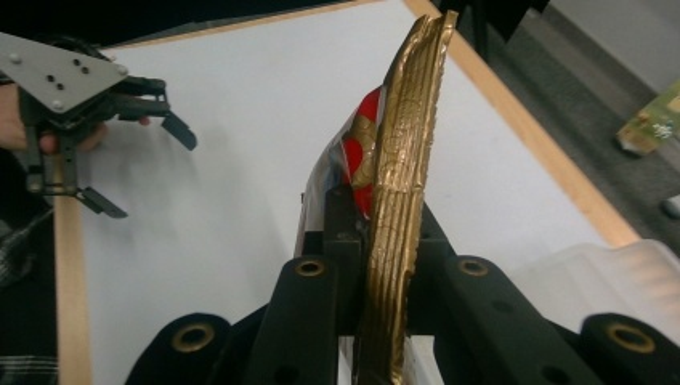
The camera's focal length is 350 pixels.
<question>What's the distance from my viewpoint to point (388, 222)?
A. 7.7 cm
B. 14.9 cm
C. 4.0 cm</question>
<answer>A</answer>
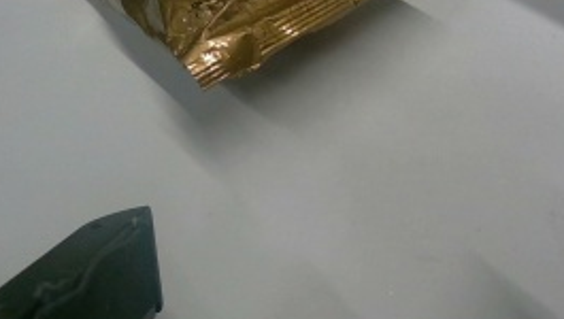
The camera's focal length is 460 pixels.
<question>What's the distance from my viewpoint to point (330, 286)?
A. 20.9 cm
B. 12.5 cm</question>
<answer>B</answer>
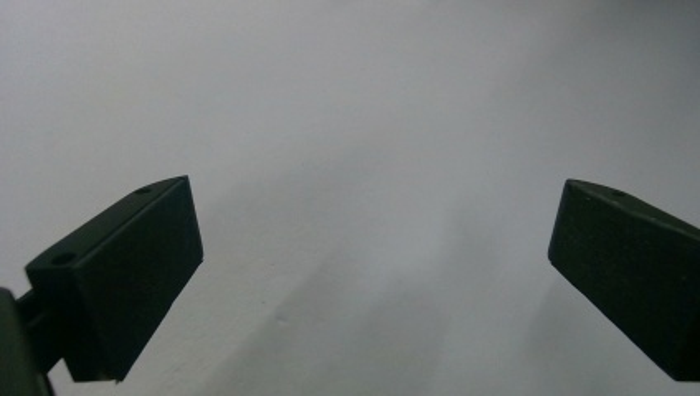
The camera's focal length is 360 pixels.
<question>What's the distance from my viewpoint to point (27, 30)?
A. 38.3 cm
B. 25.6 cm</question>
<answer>B</answer>
